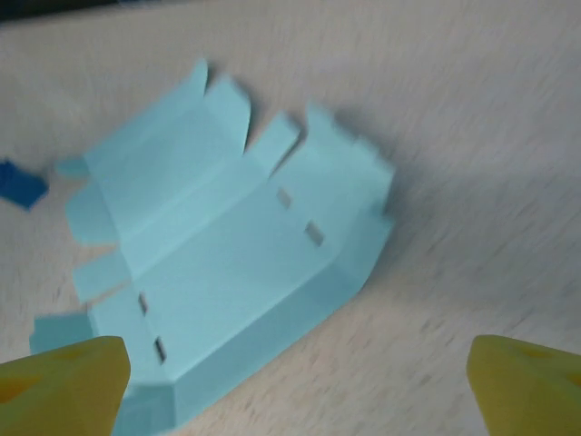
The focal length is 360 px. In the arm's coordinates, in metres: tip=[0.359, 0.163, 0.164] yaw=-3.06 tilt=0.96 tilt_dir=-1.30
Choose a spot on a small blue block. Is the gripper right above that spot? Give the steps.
Small blue block: pixel (23, 188)
Where the gripper would land: (360, 383)
Offset right in the image ≈ -0.331 m
Offset up in the image ≈ 0.190 m
Image right, in the arm's axes = (cos(yaw), sin(yaw)) = (cos(-3.06), sin(-3.06)) = (-0.997, -0.082)
Image up, in the arm's axes = (-sin(yaw), cos(yaw)) = (0.082, -0.997)
Move = offset right * image right + offset up * image up = -0.331 * (-0.997, -0.082) + 0.190 * (0.082, -0.997) = (0.346, -0.162) m
New position = tip + move = (0.359, 0.163) + (0.346, -0.162) = (0.705, 0.001) m
Length of the move = sqrt(0.346^2 + (-0.162)^2) = 0.382 m
Lined up (within 0.02 m)? 0.382 >= 0.02, so no
